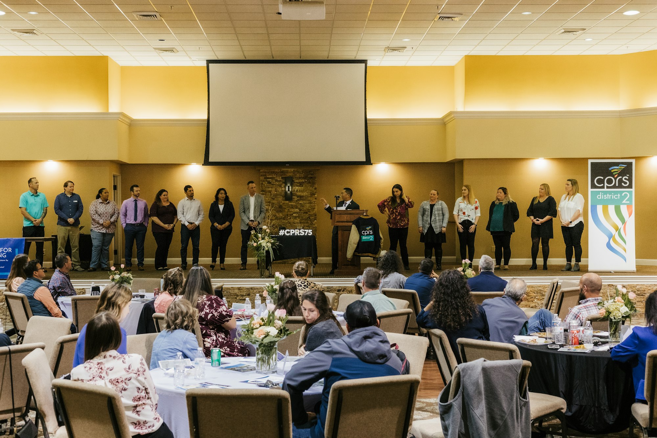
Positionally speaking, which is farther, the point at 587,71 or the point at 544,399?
the point at 587,71

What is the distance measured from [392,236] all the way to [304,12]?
4709 mm

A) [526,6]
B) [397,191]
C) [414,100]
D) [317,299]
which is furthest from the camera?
[414,100]

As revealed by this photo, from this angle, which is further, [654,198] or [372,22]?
[654,198]

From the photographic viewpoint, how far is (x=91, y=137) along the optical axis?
39.9ft

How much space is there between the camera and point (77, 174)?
12500 mm

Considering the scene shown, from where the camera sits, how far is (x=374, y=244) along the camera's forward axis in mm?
10266

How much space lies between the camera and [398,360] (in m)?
3.19

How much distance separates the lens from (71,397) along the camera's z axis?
2.88 metres

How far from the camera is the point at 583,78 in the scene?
1267cm

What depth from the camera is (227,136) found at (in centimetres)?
1277

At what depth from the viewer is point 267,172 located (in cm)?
1325

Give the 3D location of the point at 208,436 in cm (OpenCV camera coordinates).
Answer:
(-55, 100, 266)

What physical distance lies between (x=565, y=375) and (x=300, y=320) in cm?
209

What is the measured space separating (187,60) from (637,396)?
1135cm

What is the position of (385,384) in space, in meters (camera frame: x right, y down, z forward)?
(0.28, 0.82, 2.86)

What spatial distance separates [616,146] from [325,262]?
6.82 m

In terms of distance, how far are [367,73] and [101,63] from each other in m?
5.84

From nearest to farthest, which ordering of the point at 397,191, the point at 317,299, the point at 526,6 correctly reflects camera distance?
the point at 317,299
the point at 526,6
the point at 397,191

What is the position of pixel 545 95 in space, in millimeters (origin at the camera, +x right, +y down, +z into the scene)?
(4742, -2707, 12703)

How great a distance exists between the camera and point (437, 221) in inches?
441

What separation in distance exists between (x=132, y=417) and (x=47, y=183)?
1113 centimetres

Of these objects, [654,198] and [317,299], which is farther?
[654,198]
